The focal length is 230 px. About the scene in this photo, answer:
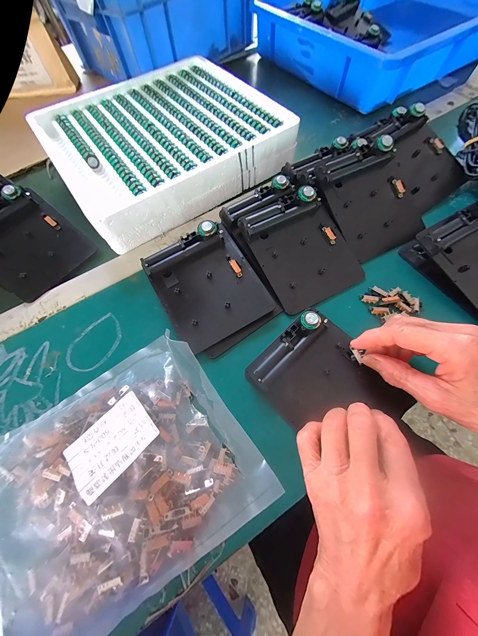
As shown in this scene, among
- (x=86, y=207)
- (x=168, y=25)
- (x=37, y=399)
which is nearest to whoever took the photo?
(x=37, y=399)

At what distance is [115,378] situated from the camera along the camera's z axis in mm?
224

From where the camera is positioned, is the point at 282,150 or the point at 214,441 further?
the point at 282,150

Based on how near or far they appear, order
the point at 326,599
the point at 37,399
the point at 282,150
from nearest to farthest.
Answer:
the point at 326,599, the point at 37,399, the point at 282,150

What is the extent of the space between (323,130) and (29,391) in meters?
0.60

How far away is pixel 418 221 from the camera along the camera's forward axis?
29.8 centimetres

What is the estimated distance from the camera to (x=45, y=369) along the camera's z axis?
0.803 ft

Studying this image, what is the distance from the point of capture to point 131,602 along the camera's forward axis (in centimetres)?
16.5

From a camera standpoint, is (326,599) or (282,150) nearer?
(326,599)

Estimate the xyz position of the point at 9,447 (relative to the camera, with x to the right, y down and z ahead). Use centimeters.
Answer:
(-21.1, 11.9, 20.8)

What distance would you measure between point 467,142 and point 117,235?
1.635ft

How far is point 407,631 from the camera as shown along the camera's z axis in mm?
198

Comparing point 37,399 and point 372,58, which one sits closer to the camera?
point 37,399

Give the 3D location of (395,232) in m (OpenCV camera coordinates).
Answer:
(0.204, -0.112, 0.298)

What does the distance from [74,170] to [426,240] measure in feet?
1.53

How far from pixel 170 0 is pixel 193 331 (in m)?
0.58

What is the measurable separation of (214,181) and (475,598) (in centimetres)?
46.6

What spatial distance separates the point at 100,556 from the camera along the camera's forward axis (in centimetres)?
16.5

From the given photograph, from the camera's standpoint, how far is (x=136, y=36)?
0.38 metres

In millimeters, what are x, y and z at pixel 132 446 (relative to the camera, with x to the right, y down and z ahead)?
(-83, 101, 179)

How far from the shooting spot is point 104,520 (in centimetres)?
16.6

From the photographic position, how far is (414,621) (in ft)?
0.66

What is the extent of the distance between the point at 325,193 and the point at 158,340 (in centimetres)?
26.5
